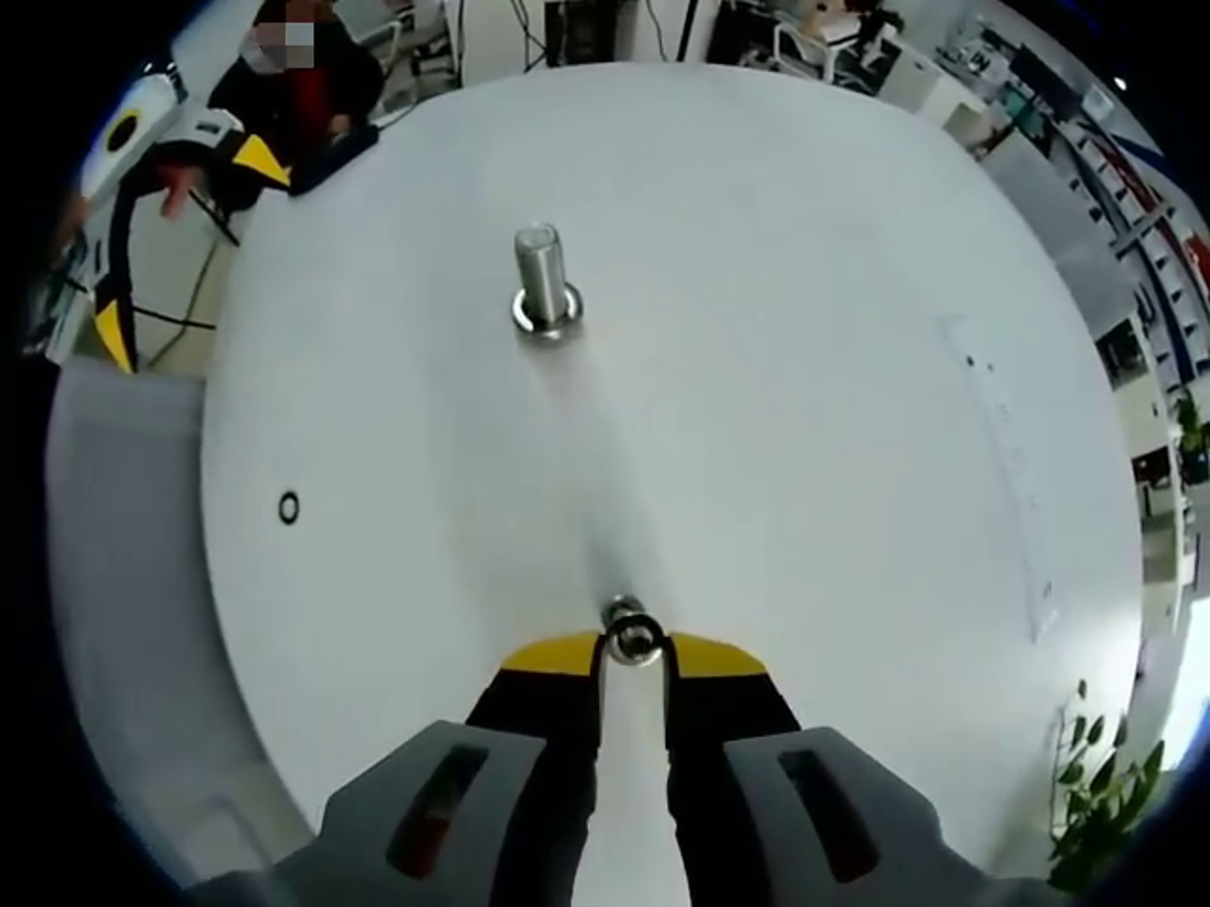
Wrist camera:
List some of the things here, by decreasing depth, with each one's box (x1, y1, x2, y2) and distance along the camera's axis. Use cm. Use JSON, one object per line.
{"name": "silver metal bolt", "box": [512, 223, 582, 340], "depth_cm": 17.3}
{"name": "black rubber ring", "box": [278, 491, 301, 525], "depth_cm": 16.9}
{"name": "silver metal bolt", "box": [601, 595, 664, 667], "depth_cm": 12.3}

